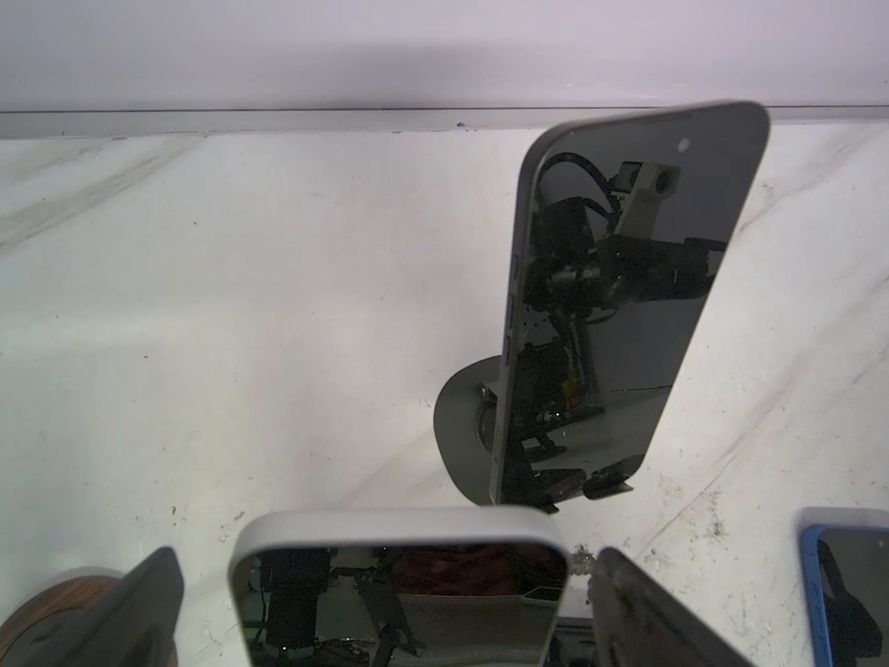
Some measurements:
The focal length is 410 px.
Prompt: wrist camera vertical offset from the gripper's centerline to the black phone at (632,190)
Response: Should be 7cm up.

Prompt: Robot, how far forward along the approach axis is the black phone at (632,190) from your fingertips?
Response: The black phone at (632,190) is 5cm ahead.

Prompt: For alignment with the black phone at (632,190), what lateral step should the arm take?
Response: Probably 7cm right.

